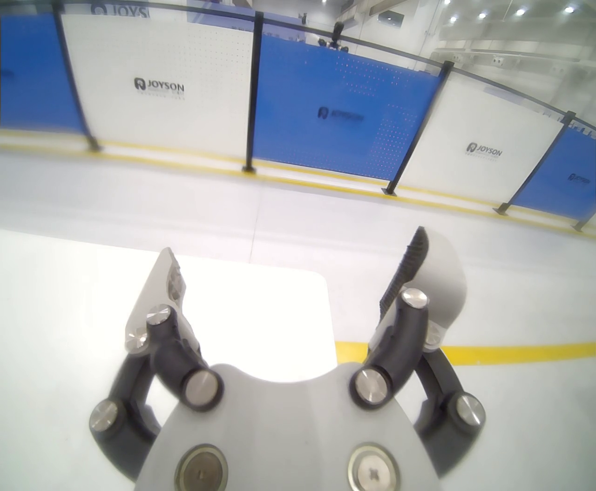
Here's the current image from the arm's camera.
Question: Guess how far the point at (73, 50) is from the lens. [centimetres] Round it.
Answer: Around 147cm

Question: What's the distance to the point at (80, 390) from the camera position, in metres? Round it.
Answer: Around 0.27m

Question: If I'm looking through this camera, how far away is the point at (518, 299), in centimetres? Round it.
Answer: Around 143cm

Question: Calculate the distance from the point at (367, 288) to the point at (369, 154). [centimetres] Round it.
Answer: Around 133cm

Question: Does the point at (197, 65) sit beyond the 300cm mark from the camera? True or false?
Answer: False

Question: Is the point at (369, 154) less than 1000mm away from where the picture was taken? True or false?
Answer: False

